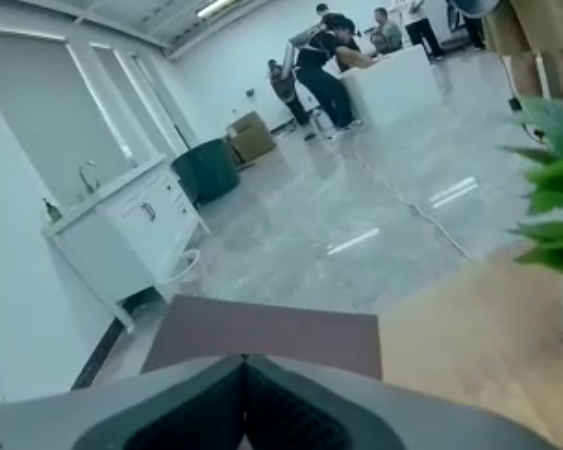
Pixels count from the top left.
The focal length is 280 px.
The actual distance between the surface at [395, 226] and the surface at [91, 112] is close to two hundred eighty-six centimetres.
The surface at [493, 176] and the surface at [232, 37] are four hundred ninety-nine centimetres apart.
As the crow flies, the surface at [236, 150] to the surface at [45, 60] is two hundred ninety centimetres.
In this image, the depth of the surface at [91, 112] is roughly two hundred thirty-one centimetres.
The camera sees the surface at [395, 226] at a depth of one hundred twenty-five centimetres.
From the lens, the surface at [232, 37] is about four hundred fifty-one centimetres away.
